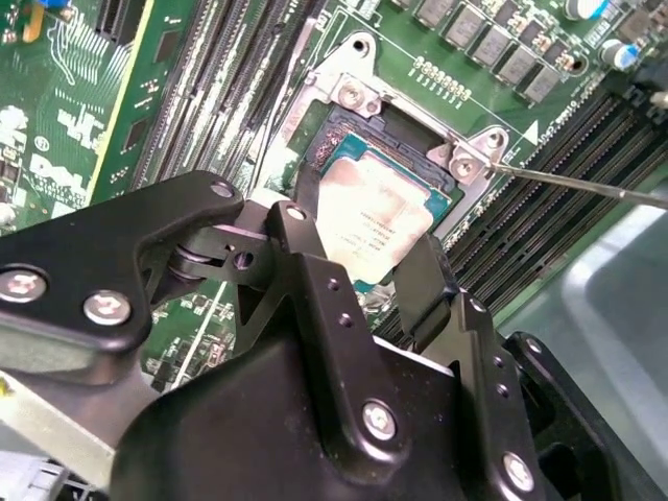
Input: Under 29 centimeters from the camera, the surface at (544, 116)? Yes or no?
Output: yes
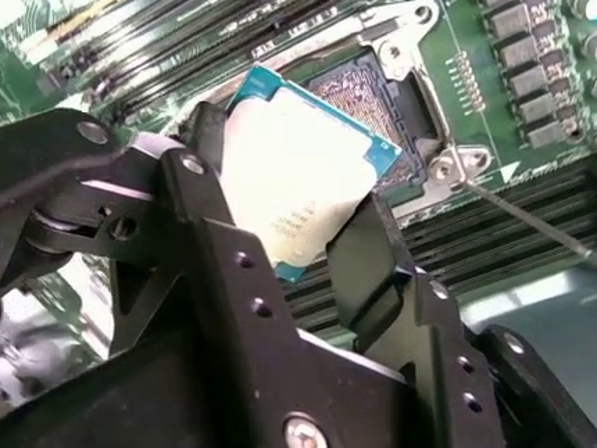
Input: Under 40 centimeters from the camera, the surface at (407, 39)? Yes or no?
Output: yes
